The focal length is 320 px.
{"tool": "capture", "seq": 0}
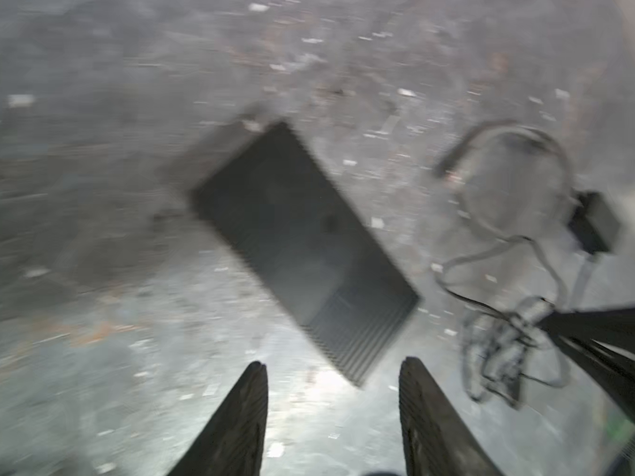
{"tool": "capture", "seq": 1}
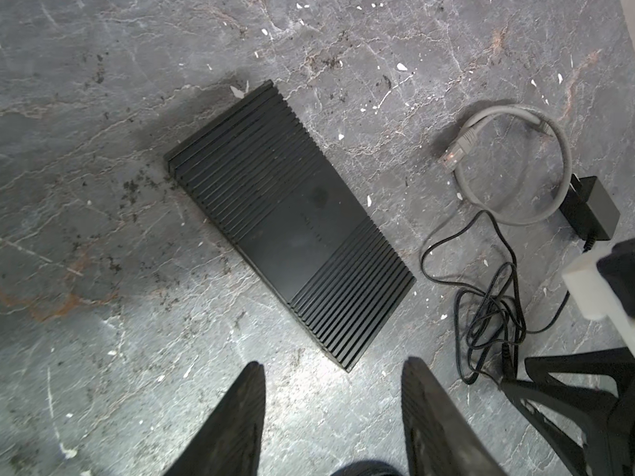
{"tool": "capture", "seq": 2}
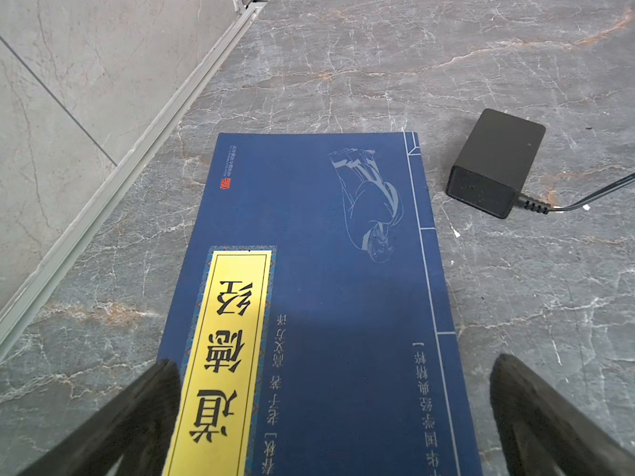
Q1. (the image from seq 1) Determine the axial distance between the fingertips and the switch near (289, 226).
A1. ~0.082 meters

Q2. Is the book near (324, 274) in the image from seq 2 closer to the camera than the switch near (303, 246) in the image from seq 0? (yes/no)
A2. yes

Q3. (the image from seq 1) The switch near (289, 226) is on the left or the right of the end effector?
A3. left

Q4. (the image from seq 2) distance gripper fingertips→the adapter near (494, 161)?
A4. ~0.130 meters

